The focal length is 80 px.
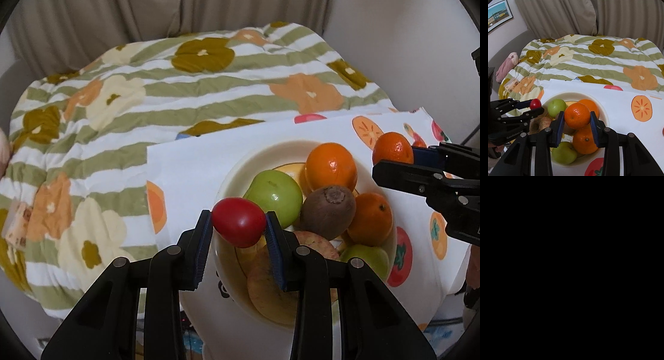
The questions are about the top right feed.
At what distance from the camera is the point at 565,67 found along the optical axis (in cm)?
65.5

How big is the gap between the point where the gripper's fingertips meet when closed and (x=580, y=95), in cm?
9.6

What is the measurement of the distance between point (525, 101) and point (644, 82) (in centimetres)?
61.9

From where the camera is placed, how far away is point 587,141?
13.0 cm

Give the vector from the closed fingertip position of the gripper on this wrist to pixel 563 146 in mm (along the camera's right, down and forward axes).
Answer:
(-28, 72, 7)

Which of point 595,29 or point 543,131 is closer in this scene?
point 543,131

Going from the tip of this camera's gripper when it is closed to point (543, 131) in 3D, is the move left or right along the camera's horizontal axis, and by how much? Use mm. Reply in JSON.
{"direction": "left", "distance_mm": 35}

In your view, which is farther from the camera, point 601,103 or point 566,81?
point 566,81

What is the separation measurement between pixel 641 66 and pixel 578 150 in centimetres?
66.8

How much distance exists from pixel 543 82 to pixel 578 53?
15.45 inches

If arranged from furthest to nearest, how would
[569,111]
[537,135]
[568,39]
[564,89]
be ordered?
[568,39]
[564,89]
[569,111]
[537,135]

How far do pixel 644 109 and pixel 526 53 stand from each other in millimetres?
1192

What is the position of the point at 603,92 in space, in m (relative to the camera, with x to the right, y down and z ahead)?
(0.086, 0.014, 0.246)

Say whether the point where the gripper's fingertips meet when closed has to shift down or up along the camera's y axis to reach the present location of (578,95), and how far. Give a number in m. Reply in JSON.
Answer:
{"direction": "up", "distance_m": 0.024}

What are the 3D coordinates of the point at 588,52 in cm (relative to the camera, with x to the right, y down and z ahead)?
(11.5, -33.0, 70.8)

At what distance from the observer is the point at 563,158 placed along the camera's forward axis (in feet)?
0.38

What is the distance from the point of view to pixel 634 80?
43.3 cm

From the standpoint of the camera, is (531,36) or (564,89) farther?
(531,36)

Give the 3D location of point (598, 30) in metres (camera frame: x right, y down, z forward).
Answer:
(0.283, -0.732, 0.839)

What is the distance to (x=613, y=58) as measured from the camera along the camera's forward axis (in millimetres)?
594

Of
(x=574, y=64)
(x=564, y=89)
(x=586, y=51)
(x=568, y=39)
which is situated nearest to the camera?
(x=564, y=89)

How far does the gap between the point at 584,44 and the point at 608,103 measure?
74.6 centimetres

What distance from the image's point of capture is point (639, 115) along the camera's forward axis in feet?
0.56

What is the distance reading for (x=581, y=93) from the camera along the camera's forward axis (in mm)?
218

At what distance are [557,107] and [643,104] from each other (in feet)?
0.80

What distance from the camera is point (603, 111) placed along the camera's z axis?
0.576 ft

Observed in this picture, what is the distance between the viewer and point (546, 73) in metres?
0.69
